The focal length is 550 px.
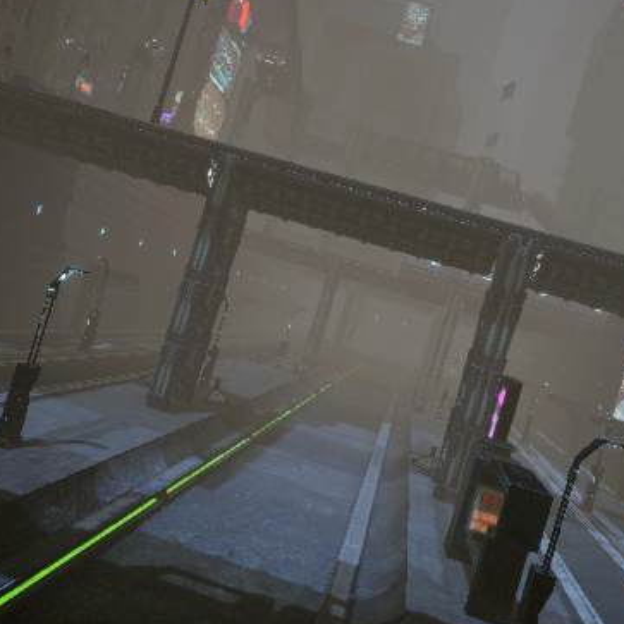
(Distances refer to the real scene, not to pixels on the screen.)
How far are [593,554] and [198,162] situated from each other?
78.8 feet

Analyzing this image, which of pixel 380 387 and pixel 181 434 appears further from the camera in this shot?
pixel 380 387

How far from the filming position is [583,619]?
50.7 ft

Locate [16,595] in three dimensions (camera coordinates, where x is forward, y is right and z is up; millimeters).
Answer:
(12248, -6045, -5905)

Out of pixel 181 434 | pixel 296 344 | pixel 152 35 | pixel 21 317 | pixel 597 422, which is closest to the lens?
pixel 181 434

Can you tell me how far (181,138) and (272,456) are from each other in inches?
611

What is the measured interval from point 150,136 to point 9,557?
18447mm

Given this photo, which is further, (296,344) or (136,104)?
(296,344)

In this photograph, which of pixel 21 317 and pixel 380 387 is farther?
pixel 380 387

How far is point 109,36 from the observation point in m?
52.7

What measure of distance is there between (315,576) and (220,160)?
17782mm

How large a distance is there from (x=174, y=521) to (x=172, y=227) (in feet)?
118

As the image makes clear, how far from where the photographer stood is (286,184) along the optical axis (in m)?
24.7

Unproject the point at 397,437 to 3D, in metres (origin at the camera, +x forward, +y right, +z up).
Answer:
(38.45, 6.27, -8.88)

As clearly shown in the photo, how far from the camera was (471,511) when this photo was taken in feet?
57.3

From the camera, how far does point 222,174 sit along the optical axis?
25.5m

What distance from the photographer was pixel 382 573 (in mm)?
16972

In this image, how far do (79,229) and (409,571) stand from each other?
31.7m

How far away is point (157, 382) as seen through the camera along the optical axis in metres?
25.8

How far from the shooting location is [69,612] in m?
12.4

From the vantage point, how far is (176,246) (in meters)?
52.3

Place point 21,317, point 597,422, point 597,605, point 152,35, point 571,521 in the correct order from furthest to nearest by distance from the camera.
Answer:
1. point 152,35
2. point 21,317
3. point 597,422
4. point 571,521
5. point 597,605

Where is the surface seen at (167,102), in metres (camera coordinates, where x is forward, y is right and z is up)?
(62.10, -15.27, 22.85)
